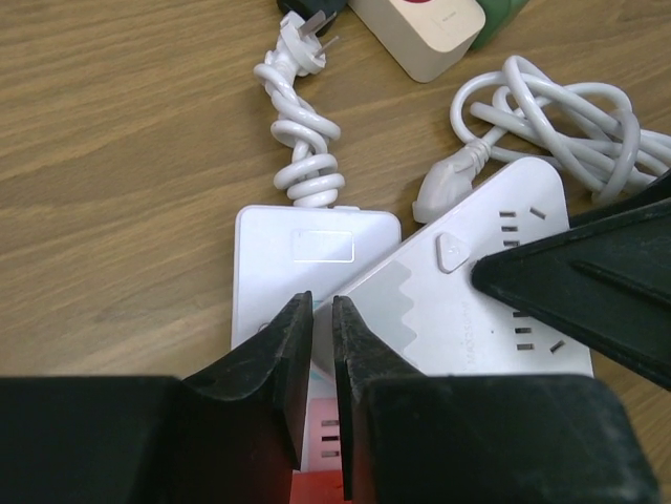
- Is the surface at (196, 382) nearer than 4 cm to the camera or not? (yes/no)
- no
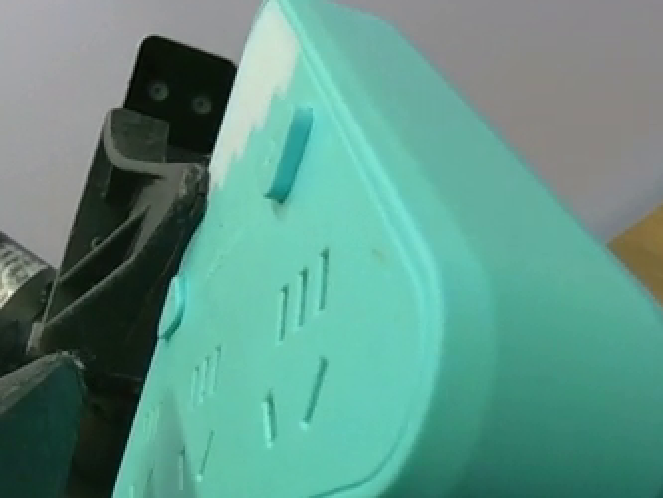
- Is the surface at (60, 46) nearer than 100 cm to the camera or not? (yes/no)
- yes
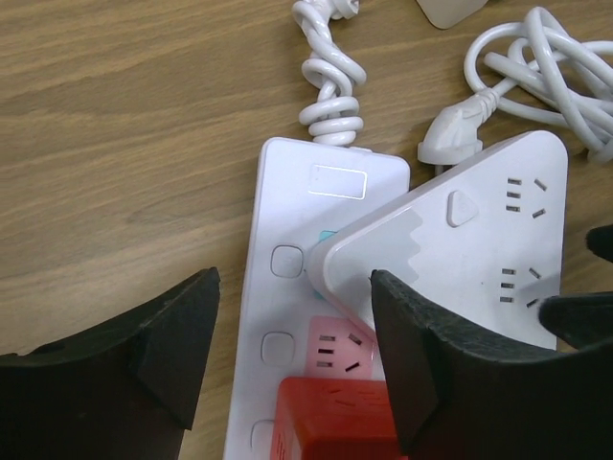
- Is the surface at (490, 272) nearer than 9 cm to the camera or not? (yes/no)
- no
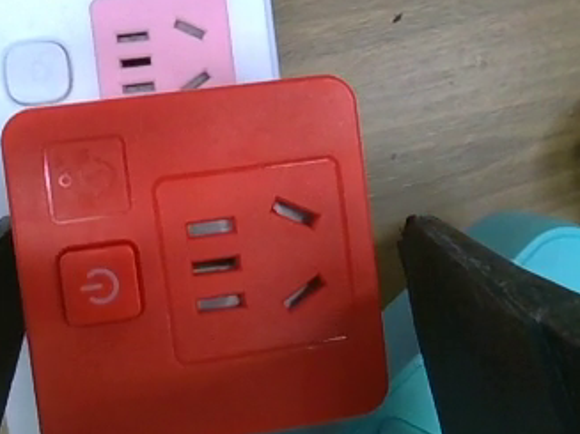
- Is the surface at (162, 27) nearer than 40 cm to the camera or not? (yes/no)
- yes
